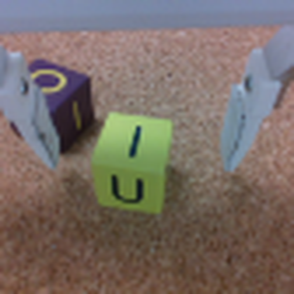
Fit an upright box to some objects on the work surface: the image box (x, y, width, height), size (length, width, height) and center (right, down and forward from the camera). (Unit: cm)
- yellow-green cube: [91, 112, 81, 102]; [3.5, 3.4, 3.5]; [-0.6, 0.9, 18.6] cm

